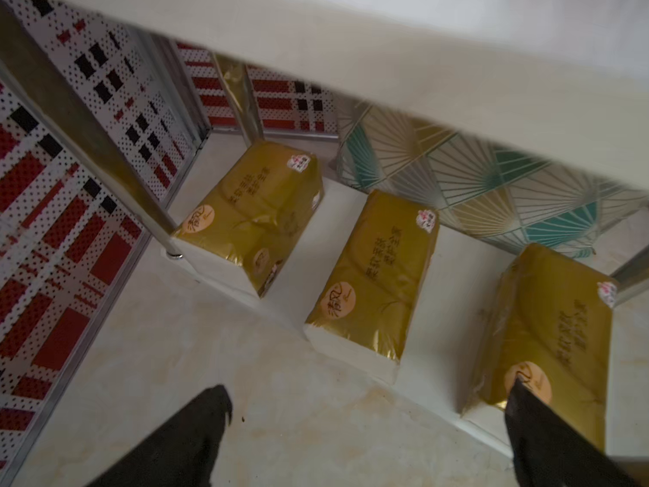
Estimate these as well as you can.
1. Is the distance from the camera to pixel (192, 188) smaller than the distance from the camera to pixel (54, 359)? Yes or no?
No
2. In this picture, how far from the camera is pixel (79, 45), in cm?
41.7
3. how much behind pixel (264, 414) is pixel (121, 312)
In cm, please.
8.4
4. distance camera pixel (531, 232)
In cm, please.
29.8
5. Please report the distance between the lens and pixel (247, 224). In cm, please.
29.4
6. need distance pixel (54, 359) to pixel (192, 188)
In cm, please.
27.7
7. how far pixel (121, 312) from pixel (79, 45)
In cm, please.
32.8
